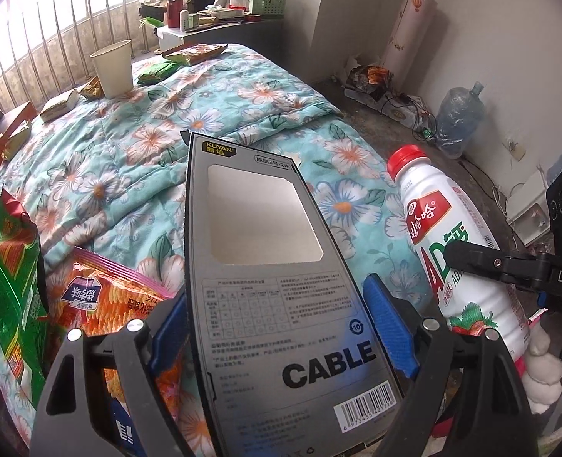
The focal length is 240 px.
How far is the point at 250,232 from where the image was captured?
0.368ft

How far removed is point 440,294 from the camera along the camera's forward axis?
0.141 meters

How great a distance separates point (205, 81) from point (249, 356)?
0.349 metres

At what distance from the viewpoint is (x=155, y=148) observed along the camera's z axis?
22.4 centimetres

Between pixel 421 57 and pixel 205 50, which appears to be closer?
pixel 205 50

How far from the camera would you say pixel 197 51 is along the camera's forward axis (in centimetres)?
32.9

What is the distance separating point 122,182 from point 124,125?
102 millimetres

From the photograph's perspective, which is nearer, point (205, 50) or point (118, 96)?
point (118, 96)

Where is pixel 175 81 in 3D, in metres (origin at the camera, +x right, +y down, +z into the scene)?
(-0.161, -0.219, 0.281)

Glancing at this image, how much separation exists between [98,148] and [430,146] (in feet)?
4.814

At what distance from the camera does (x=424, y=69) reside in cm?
105.1

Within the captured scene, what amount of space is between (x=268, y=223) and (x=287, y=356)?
0.219 feet

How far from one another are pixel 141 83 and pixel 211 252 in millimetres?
375

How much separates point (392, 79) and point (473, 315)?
1.500 metres

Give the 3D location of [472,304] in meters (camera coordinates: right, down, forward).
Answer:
(0.123, 0.051, 0.110)

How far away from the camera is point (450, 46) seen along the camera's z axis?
0.805 m

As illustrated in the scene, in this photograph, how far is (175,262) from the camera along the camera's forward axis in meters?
0.179

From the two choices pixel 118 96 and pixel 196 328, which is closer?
pixel 196 328

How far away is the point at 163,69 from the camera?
29.5cm

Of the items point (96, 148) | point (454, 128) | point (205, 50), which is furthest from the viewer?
point (454, 128)

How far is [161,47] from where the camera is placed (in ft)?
2.719

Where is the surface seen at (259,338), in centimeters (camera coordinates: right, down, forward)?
(-0.8, 4.0, 7.9)

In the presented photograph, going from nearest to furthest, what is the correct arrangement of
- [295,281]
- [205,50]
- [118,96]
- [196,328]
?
[196,328], [295,281], [118,96], [205,50]
